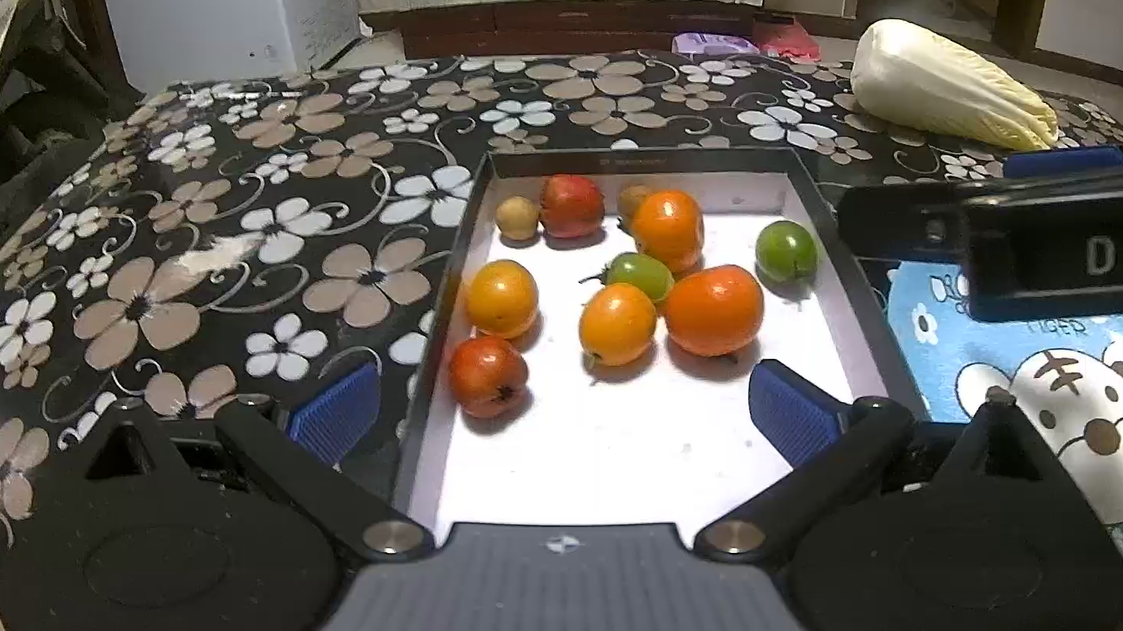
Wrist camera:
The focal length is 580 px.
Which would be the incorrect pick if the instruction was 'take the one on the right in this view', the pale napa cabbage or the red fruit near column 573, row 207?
the red fruit
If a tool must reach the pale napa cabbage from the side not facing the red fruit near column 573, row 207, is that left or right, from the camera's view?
right
